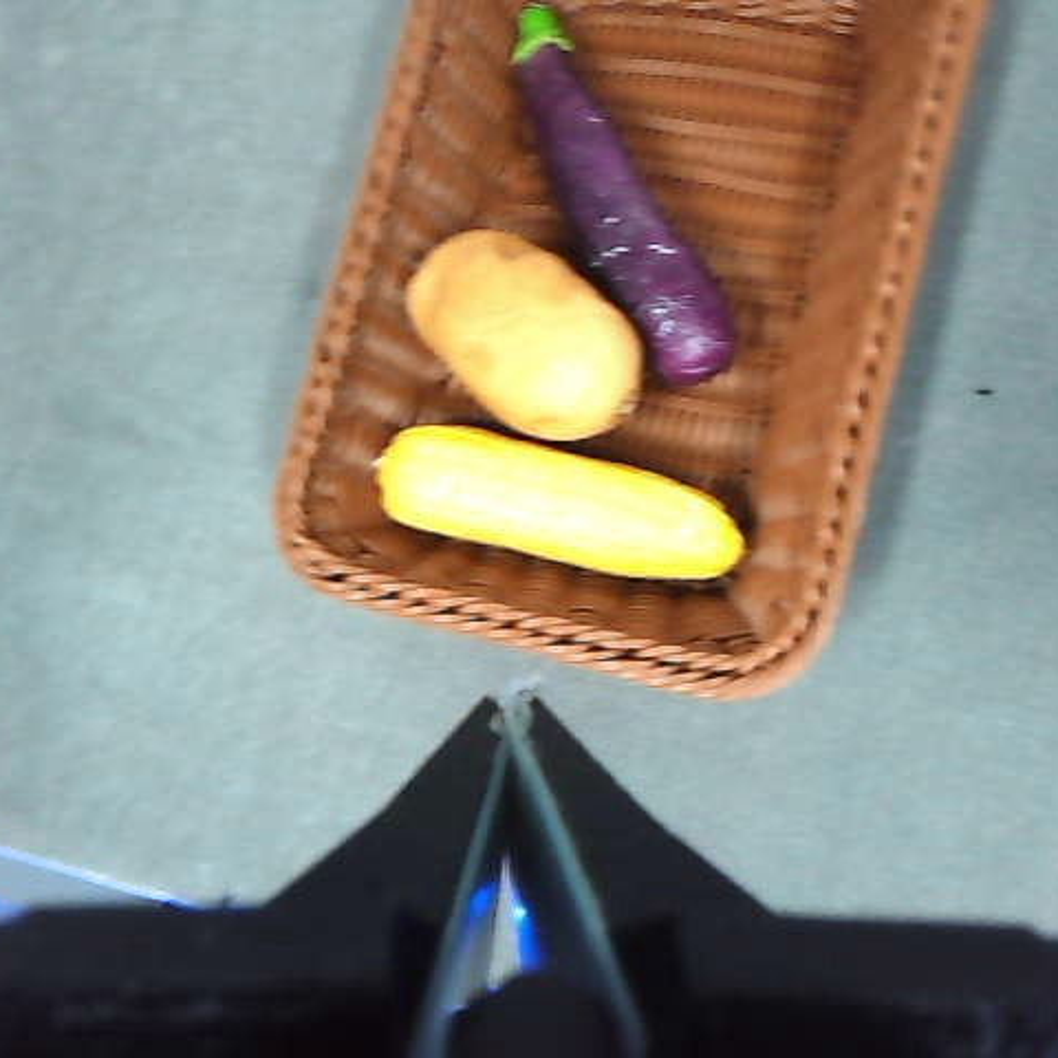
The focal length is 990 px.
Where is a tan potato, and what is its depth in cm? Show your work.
Pixel: (532, 340)
Opposite edges: (439, 245), (615, 421)
Span in pixels = √((615 - 439)² + (421 - 245)²) = 249 px
Actual span ≈ 8.7 cm
Distance from the camera = focal length × actual span / span in pixels = 990 × 8.7 / 249 = 34.6 cm
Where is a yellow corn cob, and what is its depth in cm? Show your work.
Pixel: (468, 483)
Opposite edges: (379, 462), (744, 548)
Span in pixels = √((744 - 379)² + (548 - 462)²) = 375 px
Actual span ≈ 13.1 cm
Distance from the camera = focal length × actual span / span in pixels = 990 × 13.1 / 375 = 34.6 cm
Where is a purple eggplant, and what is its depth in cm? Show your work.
Pixel: (649, 270)
Opposite edges: (568, 222), (640, 178)
Span in pixels = √((640 - 568)² + (222 - 178)²) = 84 px
Actual span ≈ 2.9 cm
Distance from the camera = focal length × actual span / span in pixels = 990 × 2.9 / 84 = 34.2 cm
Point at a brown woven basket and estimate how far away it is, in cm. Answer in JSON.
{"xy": [785, 126], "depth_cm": 38.7}
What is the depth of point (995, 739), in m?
0.356
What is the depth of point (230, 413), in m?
0.422
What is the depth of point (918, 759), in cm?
35.9
